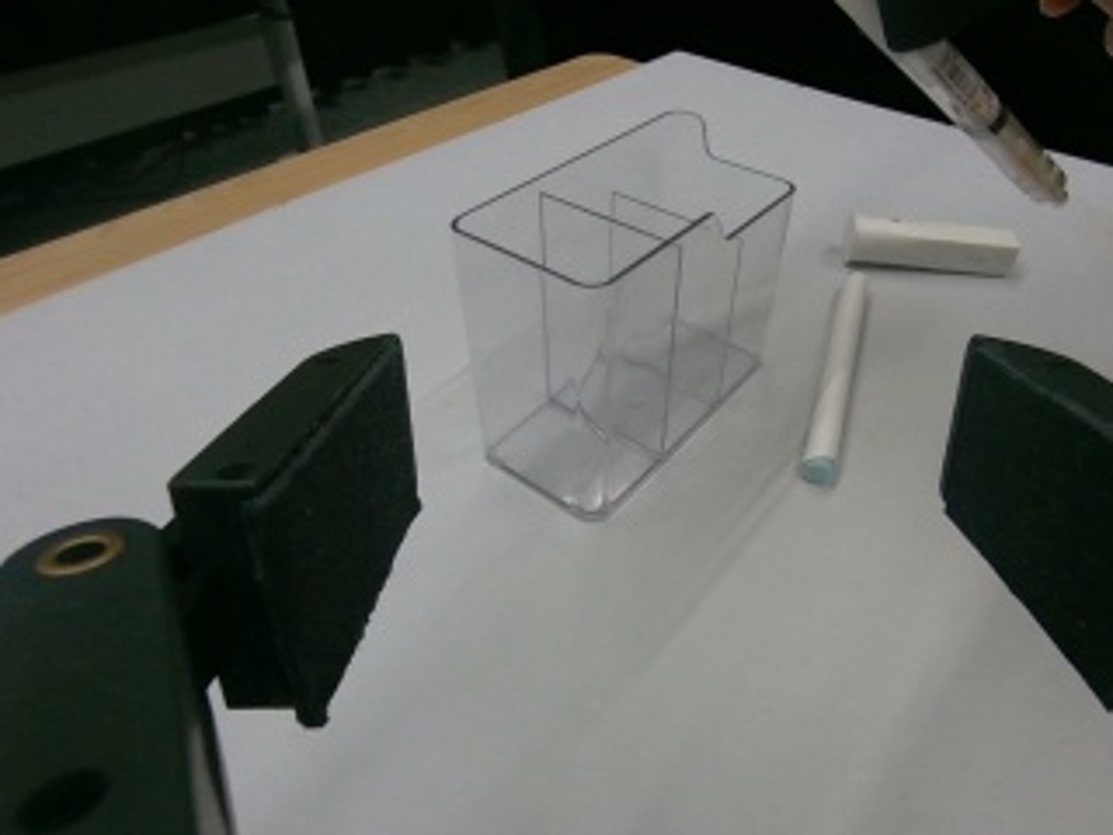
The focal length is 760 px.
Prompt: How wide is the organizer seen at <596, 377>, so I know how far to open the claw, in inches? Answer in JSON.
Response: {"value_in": 5.7}

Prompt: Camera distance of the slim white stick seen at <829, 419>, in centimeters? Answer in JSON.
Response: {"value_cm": 30.7}

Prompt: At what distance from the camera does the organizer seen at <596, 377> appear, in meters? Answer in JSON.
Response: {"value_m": 0.235}

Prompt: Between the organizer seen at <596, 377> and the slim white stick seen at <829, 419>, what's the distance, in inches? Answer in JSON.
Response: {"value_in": 4.6}

